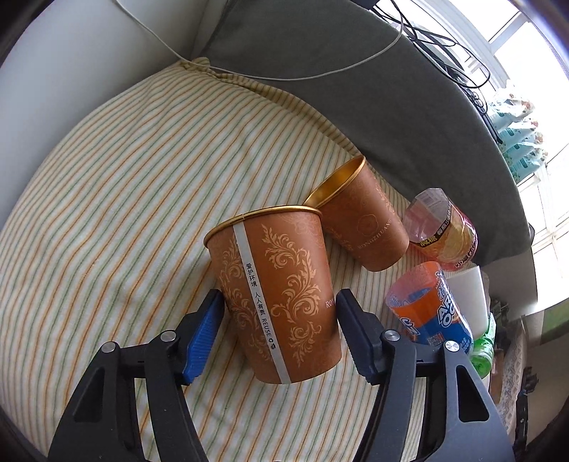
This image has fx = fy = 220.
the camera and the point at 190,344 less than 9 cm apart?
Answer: yep
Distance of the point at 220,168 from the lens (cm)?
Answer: roughly 17.7 cm
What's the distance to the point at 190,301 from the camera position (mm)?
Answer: roughly 125 mm
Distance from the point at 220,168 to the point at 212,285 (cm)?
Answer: roughly 9.9 cm
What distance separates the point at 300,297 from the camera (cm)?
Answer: roughly 9.2 cm
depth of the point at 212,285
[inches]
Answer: roughly 5.3 in
